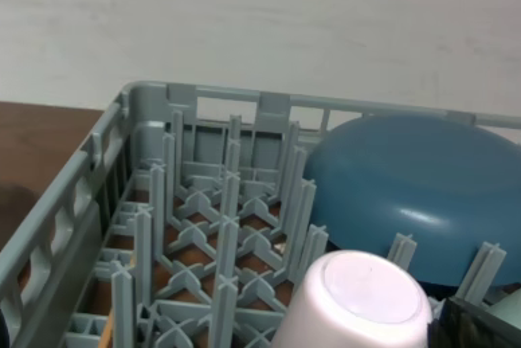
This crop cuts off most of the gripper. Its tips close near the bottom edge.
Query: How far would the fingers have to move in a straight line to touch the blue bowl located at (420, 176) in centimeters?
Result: 26.6
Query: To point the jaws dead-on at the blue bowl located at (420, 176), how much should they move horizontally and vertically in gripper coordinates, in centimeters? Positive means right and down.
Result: 14.8, 5.6
